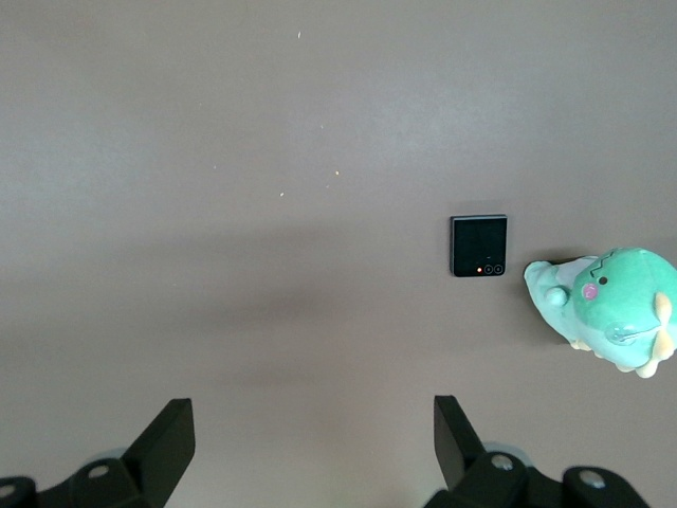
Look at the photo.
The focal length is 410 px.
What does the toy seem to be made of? It seems to be made of soft plush fabric.
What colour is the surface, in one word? Grey
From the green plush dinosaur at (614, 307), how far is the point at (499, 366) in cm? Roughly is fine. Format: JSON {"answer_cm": 22}
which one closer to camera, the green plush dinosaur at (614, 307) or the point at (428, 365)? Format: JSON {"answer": "green plush dinosaur at (614, 307)"}
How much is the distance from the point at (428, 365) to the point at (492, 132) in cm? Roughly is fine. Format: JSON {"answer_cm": 34}
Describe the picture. A black gripper's two fingers reach in from the bottom edge over a plain grey surface, with a small dark square device and a green plush toy on the right.
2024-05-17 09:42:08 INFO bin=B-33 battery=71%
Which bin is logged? Bin B-33
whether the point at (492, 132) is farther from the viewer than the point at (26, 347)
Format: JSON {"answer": false}
